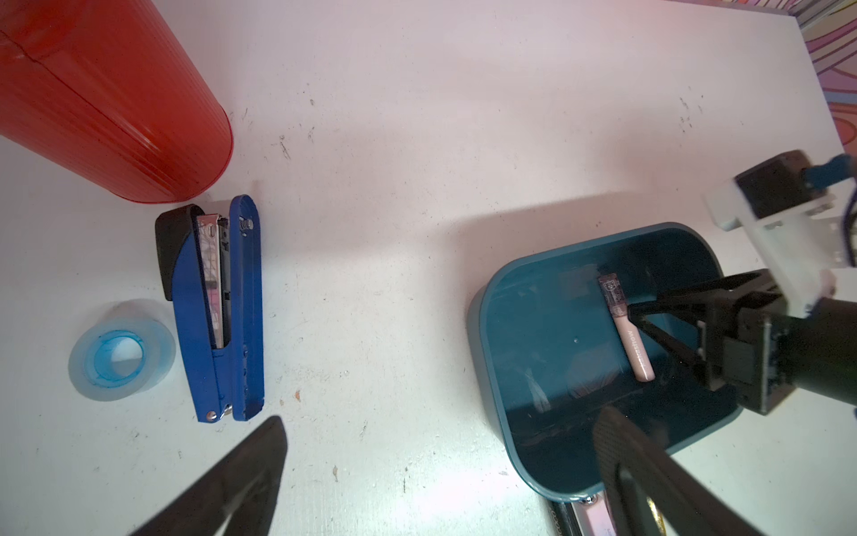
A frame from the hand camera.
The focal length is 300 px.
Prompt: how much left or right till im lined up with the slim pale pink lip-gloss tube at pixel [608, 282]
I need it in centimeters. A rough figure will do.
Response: right 19

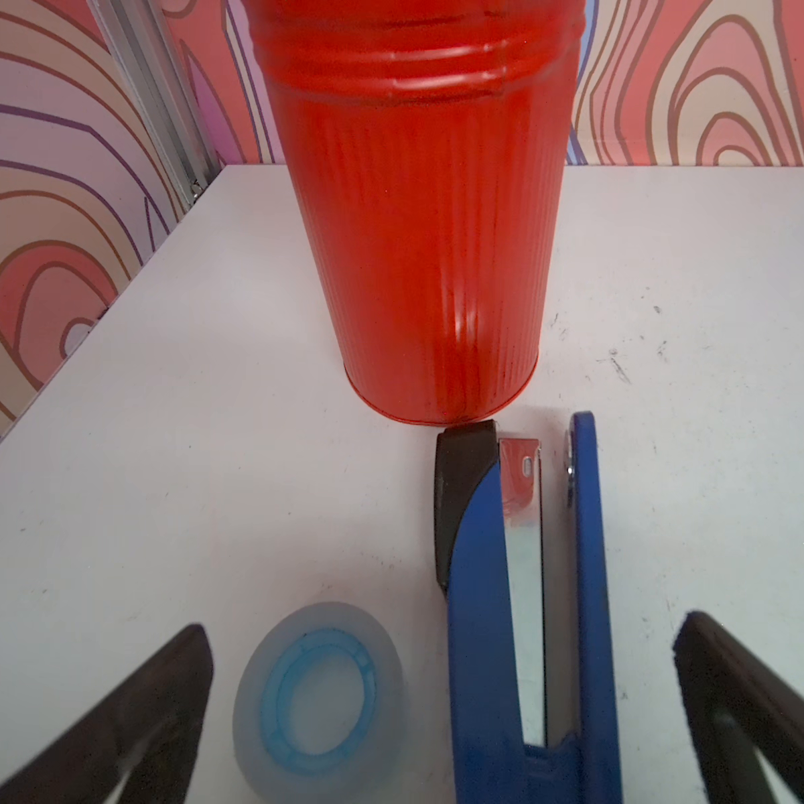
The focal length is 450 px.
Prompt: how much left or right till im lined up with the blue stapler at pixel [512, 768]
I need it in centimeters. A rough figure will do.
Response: right 2

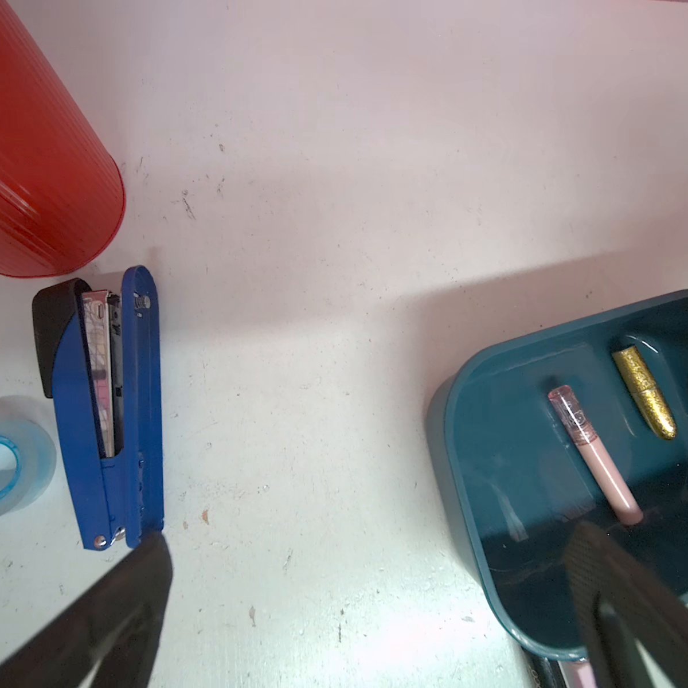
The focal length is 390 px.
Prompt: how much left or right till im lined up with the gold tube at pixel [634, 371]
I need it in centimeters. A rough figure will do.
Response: right 22

